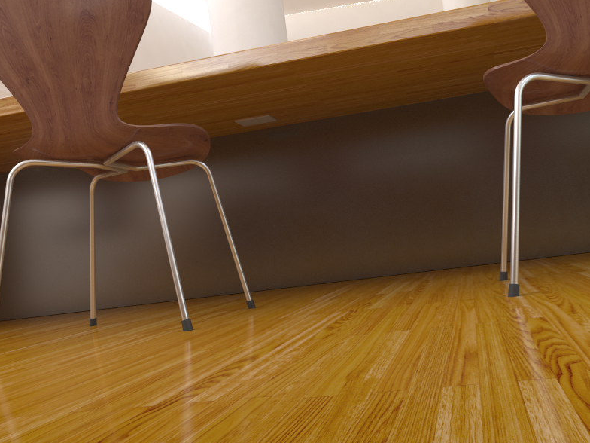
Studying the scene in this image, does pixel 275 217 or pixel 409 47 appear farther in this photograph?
pixel 275 217

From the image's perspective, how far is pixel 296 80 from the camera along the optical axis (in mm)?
1731

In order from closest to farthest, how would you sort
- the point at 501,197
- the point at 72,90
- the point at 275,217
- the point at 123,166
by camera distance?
the point at 72,90, the point at 123,166, the point at 501,197, the point at 275,217

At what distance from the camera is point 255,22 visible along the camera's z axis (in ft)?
11.7

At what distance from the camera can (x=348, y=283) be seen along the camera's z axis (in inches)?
81.7

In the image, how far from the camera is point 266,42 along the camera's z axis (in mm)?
3586

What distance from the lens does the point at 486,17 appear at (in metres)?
1.44

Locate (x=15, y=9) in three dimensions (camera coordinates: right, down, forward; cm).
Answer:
(-54, -41, 130)

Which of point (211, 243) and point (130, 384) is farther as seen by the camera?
point (211, 243)

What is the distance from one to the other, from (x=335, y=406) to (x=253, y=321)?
2.46 feet

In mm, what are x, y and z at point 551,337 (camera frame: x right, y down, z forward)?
(245, 111, 633)

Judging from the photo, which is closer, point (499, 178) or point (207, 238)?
point (499, 178)

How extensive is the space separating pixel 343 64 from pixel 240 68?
25cm

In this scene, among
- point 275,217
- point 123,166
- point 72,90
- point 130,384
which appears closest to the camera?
point 130,384

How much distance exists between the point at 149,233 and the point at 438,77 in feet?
3.86

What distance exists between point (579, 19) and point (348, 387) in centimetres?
82

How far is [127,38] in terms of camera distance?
126cm

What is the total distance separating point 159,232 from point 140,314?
0.60 m

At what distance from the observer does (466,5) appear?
587 cm

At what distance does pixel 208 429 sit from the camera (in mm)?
459

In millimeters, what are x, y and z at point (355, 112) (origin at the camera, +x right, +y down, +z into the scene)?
(205, -368, 2240)

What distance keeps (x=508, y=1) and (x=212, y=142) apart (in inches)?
48.5

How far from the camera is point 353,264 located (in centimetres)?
224
